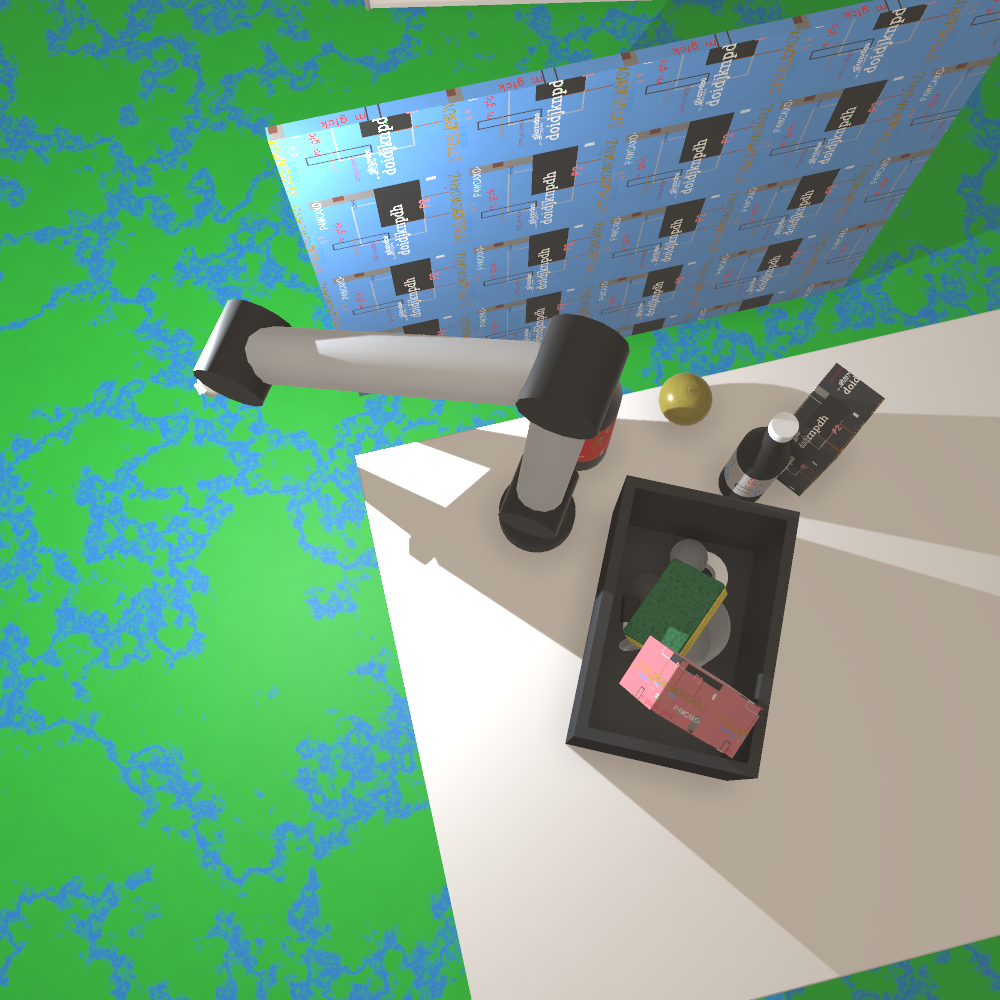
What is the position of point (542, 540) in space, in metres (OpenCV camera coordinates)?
(0.053, 0.051, 1.372)

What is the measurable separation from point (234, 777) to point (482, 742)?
813 mm

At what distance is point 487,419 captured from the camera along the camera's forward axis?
215.9cm

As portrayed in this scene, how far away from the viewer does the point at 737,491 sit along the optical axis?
54.04 inches

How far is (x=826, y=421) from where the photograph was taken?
4.178 ft

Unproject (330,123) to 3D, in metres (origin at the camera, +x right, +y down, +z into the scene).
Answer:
(-0.207, -0.460, 1.336)

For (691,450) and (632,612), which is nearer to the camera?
(632,612)

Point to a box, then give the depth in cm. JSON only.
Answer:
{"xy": [690, 697], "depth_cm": 112.9}

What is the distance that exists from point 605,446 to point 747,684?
1.110ft

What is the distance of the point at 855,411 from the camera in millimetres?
1277

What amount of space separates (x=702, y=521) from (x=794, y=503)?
172 mm

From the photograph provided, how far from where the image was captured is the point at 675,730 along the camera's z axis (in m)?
1.341

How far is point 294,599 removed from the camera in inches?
81.33

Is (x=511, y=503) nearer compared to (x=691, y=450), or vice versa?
(x=511, y=503)

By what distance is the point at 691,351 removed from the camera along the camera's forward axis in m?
2.195

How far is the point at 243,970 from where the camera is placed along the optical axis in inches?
74.60

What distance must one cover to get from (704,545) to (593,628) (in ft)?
0.760

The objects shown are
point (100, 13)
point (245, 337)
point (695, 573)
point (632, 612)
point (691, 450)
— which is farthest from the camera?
point (100, 13)

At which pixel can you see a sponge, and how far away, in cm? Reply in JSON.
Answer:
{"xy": [676, 608], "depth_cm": 123.0}
